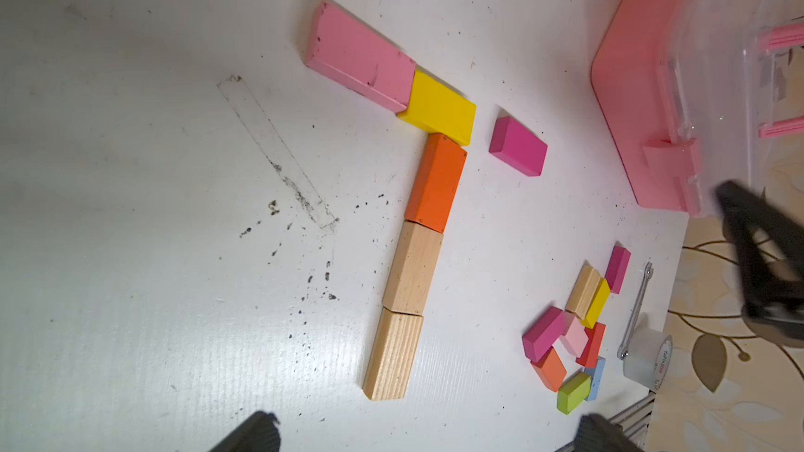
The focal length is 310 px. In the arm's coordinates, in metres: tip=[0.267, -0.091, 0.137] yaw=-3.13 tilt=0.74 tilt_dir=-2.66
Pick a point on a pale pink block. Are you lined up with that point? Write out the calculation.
Pale pink block: at (351, 55)
Where the gripper would land if lowered straight down: (302, 314)
Offset right in the picture ≈ 0.029 m
Offset up in the picture ≈ 0.138 m
Picture right, in the arm's axes = (cos(yaw), sin(yaw)) = (cos(-3.13), sin(-3.13)) = (-1.000, -0.012)
Picture up, in the arm's axes = (-sin(yaw), cos(yaw)) = (0.012, -1.000)
Move = offset right × picture right + offset up × picture up = 0.029 × (-1.000, -0.012) + 0.138 × (0.012, -1.000) = (-0.027, -0.138) m
New position = tip + move = (0.267, -0.091) + (-0.027, -0.138) = (0.240, -0.229) m
Distance to move = √((-0.027)² + (-0.138)²) = 0.141 m
Lined up (within 0.02 m)? 0.141 ≥ 0.02, so no
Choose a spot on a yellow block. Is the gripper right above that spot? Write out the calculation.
Yellow block: at (438, 111)
Where the gripper would land if lowered straight down: (302, 314)
Offset right in the picture ≈ 0.090 m
Offset up in the picture ≈ 0.120 m
Picture right, in the arm's axes = (cos(yaw), sin(yaw)) = (cos(-3.13), sin(-3.13)) = (-1.000, -0.012)
Picture up, in the arm's axes = (-sin(yaw), cos(yaw)) = (0.012, -1.000)
Move = offset right × picture right + offset up × picture up = 0.090 × (-1.000, -0.012) + 0.120 × (0.012, -1.000) = (-0.089, -0.121) m
New position = tip + move = (0.267, -0.091) + (-0.089, -0.121) = (0.178, -0.212) m
Distance to move = √((-0.089)² + (-0.121)²) = 0.150 m
Lined up (within 0.02 m)? 0.150 ≥ 0.02, so no
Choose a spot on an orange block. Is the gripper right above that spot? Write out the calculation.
Orange block: at (438, 177)
Where the gripper would land if lowered straight down: (302, 314)
Offset right in the picture ≈ 0.092 m
Offset up in the picture ≈ 0.079 m
Picture right, in the arm's axes = (cos(yaw), sin(yaw)) = (cos(-3.13), sin(-3.13)) = (-1.000, -0.012)
Picture up, in the arm's axes = (-sin(yaw), cos(yaw)) = (0.012, -1.000)
Move = offset right × picture right + offset up × picture up = 0.092 × (-1.000, -0.012) + 0.079 × (0.012, -1.000) = (-0.091, -0.080) m
New position = tip + move = (0.267, -0.091) + (-0.091, -0.080) = (0.176, -0.171) m
Distance to move = √((-0.091)² + (-0.080)²) = 0.121 m
Lined up (within 0.02 m)? 0.121 ≥ 0.02, so no
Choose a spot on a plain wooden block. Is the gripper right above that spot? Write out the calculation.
Plain wooden block: at (410, 278)
Where the gripper would land if lowered straight down: (302, 314)
Offset right in the picture ≈ 0.070 m
Offset up in the picture ≈ 0.014 m
Picture right, in the arm's axes = (cos(yaw), sin(yaw)) = (cos(-3.13), sin(-3.13)) = (-1.000, -0.012)
Picture up, in the arm's axes = (-sin(yaw), cos(yaw)) = (0.012, -1.000)
Move = offset right × picture right + offset up × picture up = 0.070 × (-1.000, -0.012) + 0.014 × (0.012, -1.000) = (-0.070, -0.015) m
New position = tip + move = (0.267, -0.091) + (-0.070, -0.015) = (0.197, -0.106) m
Distance to move = √((-0.070)² + (-0.015)²) = 0.072 m
Lined up (within 0.02 m)? 0.072 ≥ 0.02, so no
